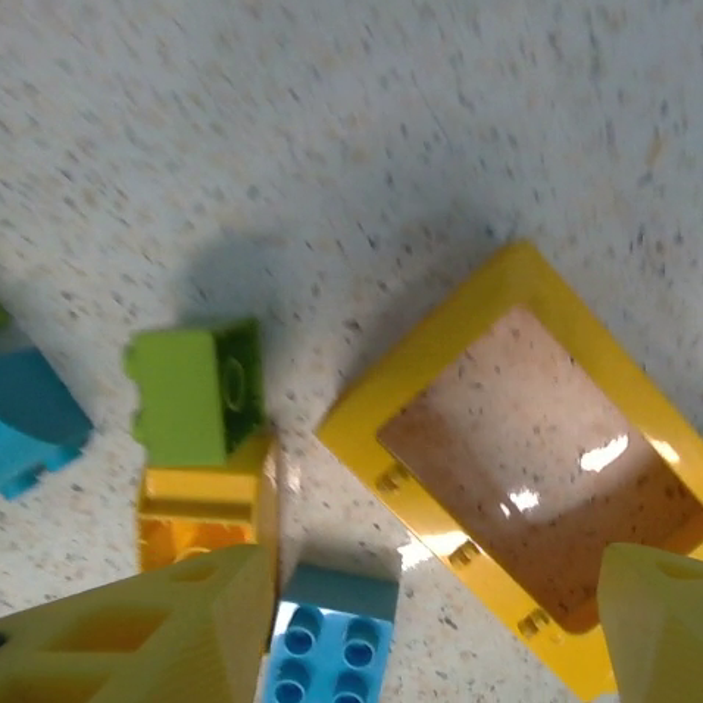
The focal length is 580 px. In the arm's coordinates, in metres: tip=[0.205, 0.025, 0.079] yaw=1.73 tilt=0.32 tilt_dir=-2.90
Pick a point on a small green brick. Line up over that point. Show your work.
Small green brick: pixel (196, 375)
Spot straight below the gripper: (438, 482)
Gap right in the image ≈ -0.054 m
Gap up in the image ≈ 0.026 m
Image right, in the arm's axes = (cos(yaw), sin(yaw)) = (cos(1.73), sin(1.73)) = (-0.159, 0.987)
Image up, in the arm's axes = (-sin(yaw), cos(yaw)) = (-0.987, -0.159)
Move = gap right · image right + gap up · image up = -0.054 · (-0.159, 0.987) + 0.026 · (-0.987, -0.159) = (-0.017, -0.057) m
Goal = tip + move = (0.205, 0.025) + (-0.017, -0.057) = (0.188, -0.032) m
Length of the move = √((-0.017)² + (-0.057)²) = 0.059 m
Lined up to begin with (within 0.02 m)? 0.059 ≥ 0.02, so no
